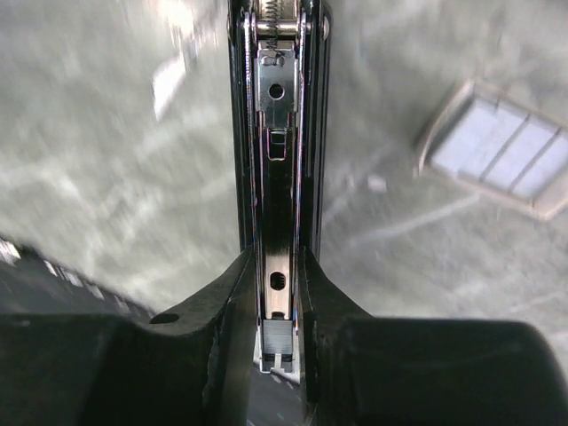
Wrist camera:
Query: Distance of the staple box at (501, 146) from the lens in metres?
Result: 0.124
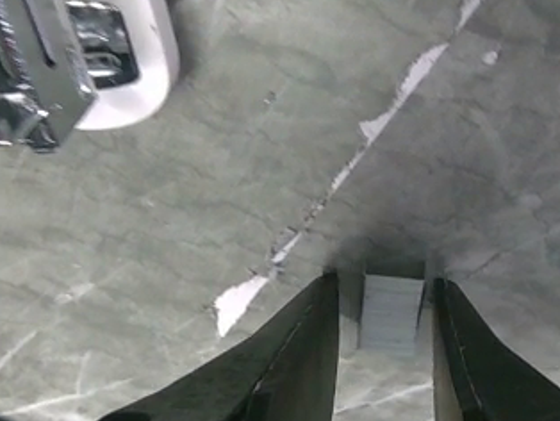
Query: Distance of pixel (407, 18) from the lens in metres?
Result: 0.111
